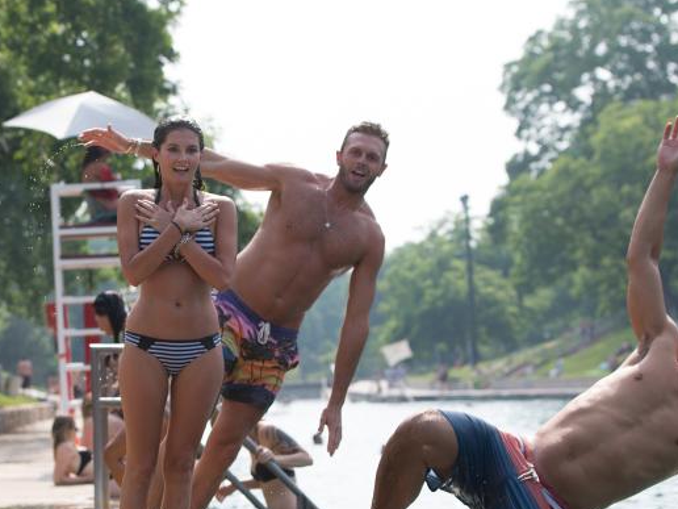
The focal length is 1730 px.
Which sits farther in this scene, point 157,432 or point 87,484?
point 87,484

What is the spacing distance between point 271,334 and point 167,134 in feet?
4.12

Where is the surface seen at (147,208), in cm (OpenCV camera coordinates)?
(-83, -20, 752)

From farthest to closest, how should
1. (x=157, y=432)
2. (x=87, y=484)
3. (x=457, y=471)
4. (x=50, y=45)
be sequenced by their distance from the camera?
(x=50, y=45)
(x=87, y=484)
(x=157, y=432)
(x=457, y=471)

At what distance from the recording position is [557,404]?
66162 mm

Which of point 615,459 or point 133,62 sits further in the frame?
point 133,62

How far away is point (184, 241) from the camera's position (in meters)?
7.43

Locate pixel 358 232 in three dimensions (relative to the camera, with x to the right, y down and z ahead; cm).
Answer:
(9, -11, 832)

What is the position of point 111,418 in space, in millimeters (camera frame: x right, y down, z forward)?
(-1889, 1360, 14245)

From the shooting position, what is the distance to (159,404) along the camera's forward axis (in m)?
7.71

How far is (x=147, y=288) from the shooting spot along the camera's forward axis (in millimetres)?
7650

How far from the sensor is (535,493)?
6.56m

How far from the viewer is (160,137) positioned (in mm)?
7645

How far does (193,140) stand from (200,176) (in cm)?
30

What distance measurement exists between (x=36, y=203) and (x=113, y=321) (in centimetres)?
201

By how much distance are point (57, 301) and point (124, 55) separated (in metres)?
17.2

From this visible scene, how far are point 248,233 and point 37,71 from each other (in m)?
14.5

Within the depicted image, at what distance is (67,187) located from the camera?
64.1 feet

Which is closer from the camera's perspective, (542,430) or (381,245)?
(542,430)

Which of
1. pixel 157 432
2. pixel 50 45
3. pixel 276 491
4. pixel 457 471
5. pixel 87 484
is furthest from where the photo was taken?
pixel 50 45

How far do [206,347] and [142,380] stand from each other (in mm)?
323

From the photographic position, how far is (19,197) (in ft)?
168

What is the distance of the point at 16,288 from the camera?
55.2 metres
